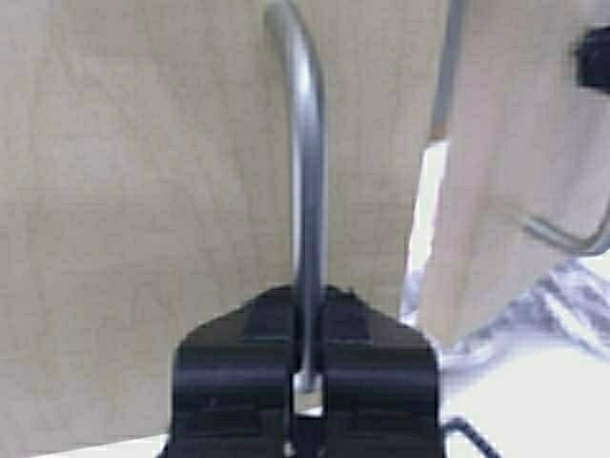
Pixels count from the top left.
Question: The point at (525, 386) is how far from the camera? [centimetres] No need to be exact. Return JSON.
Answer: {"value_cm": 63}

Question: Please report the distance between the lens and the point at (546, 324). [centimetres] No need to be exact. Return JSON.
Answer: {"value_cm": 64}

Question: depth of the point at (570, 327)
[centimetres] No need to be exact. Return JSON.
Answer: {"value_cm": 64}

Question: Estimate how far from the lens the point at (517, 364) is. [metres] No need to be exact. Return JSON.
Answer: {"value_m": 0.63}

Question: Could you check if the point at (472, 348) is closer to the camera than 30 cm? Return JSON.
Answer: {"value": false}

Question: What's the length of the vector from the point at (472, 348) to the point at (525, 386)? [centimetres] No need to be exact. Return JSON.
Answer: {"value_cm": 7}

